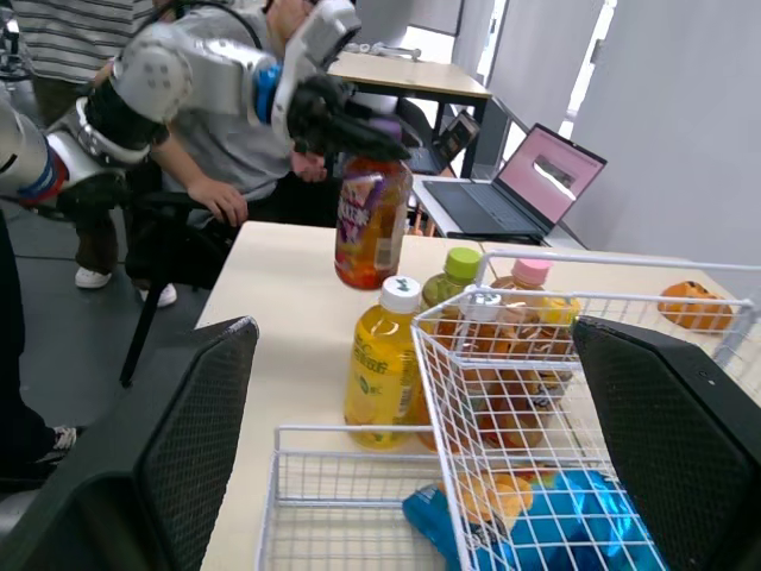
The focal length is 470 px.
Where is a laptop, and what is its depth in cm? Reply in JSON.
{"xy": [516, 207], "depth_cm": 123.3}
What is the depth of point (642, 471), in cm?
7.8
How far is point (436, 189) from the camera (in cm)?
129.4
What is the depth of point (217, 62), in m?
0.36
